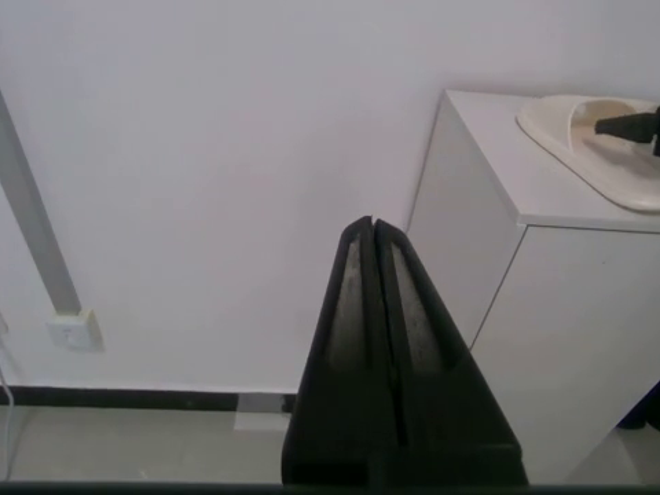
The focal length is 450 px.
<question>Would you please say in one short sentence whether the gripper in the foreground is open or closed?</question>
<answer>The gripper is closed.</answer>
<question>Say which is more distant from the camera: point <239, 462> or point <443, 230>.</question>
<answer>point <239, 462></answer>
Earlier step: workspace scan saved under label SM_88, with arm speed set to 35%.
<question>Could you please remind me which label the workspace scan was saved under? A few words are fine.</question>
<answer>Label SM_88</answer>
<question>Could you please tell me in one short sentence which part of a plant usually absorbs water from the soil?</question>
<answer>A plant usually absorbs water from the soil through its roots.</answer>
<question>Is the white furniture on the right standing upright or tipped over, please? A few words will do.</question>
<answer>Standing upright</answer>
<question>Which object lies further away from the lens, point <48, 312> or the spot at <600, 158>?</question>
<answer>point <48, 312></answer>
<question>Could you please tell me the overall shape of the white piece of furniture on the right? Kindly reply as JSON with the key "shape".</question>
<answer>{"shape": "rectangular box"}</answer>
